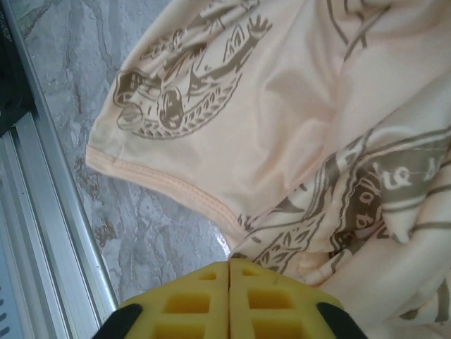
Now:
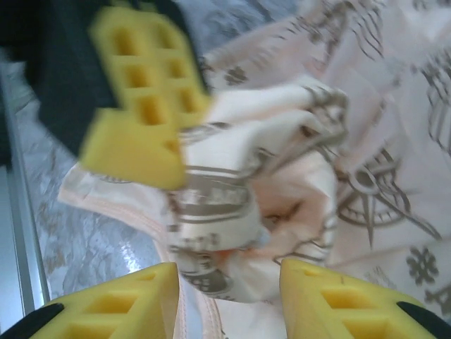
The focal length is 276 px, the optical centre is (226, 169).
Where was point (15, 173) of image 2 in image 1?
[42, 120]
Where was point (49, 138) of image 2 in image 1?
[68, 70]
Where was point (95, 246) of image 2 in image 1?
[147, 216]
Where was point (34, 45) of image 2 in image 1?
out of view
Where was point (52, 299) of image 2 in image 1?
[111, 276]
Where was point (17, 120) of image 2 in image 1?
[28, 47]
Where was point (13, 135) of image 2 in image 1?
[29, 70]
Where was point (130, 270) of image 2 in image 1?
[195, 249]
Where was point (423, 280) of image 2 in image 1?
out of view
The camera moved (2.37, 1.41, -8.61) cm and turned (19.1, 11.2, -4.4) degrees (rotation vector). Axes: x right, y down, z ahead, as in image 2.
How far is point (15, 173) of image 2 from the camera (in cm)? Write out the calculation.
In image 1: (42, 120)
Lens distortion: small
With the camera's turn undone = (42, 120) rotated by (-19.1, -11.2, 4.4) degrees = (-44, 194)
Parallax in x = -44 − 15 = -59 px
Pixels from centre = -44 − 226 = -270 px
Depth = (focal length × move right − pixels from centre × move ahead) / parallax = (276 × 2.37 − (-270) × (-8.61)) / (-59) = (654.12 − 2324.7) / (-59) = -1670.58 / (-59) = 28.3 cm
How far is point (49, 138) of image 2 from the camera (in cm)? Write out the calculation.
In image 1: (68, 70)
Lens distortion: small
With the camera's turn undone = (68, 70) rotated by (-19.1, -11.2, 4.4) degrees = (7, 145)
Parallax in x = 7 − 49 = -42 px
Pixels from centre = 7 − 226 = -219 px
Depth = (focal length × move right − pixels from centre × move ahead) / parallax = (276 × 2.37 − (-219) × (-8.61)) / (-42) = (654.12 − 1885.59) / (-42) = -1231.47 / (-42) = 29.3 cm
